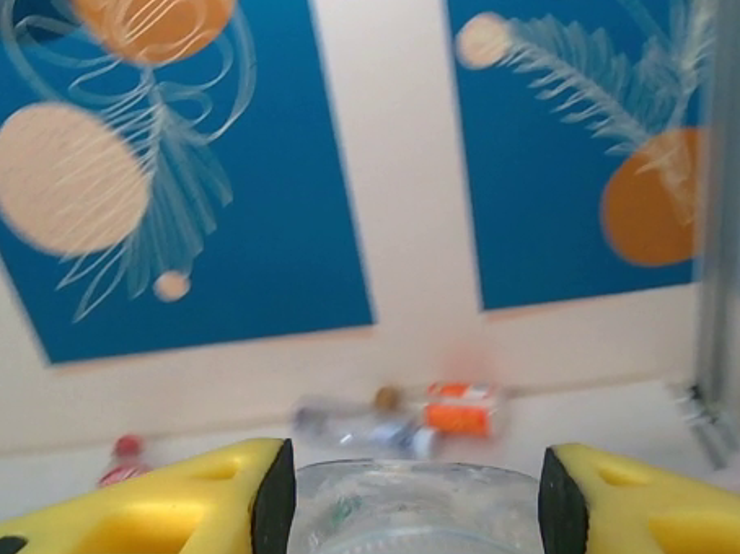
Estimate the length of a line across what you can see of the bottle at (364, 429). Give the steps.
Actual span ≈ 5.0 cm
Edge pixels: (361, 449), (368, 407)
Span in pixels = sqrt((368 - 361)^2 + (449 - 407)^2) = 43 px
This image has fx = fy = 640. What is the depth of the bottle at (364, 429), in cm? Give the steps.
Depth = focal length * actual span / span in pixels = 640 * 5.0 / 43 = 74.4 cm
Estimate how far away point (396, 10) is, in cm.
61.1
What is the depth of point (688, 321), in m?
0.764
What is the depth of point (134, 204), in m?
0.697
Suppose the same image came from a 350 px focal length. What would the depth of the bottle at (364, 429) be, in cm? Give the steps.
Depth = focal length * actual span / span in pixels = 350 * 5.0 / 43 = 40.7 cm
